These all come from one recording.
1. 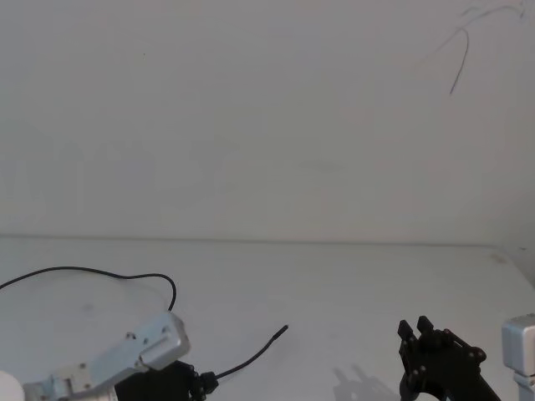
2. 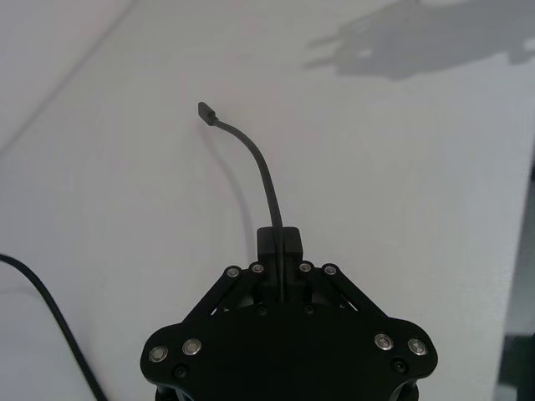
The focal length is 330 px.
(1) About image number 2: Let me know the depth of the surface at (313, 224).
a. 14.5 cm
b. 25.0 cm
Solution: b.
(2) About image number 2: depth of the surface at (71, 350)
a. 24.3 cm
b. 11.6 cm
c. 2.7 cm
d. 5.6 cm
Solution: a.
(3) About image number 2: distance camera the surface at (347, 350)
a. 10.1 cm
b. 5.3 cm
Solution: a.
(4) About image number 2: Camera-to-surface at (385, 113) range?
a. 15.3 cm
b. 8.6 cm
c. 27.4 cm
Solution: c.
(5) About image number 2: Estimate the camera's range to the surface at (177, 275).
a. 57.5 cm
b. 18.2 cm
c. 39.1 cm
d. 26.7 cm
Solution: d.
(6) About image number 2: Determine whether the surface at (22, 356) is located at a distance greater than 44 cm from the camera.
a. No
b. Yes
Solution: a.
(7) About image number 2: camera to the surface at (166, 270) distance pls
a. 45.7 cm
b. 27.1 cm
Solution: b.
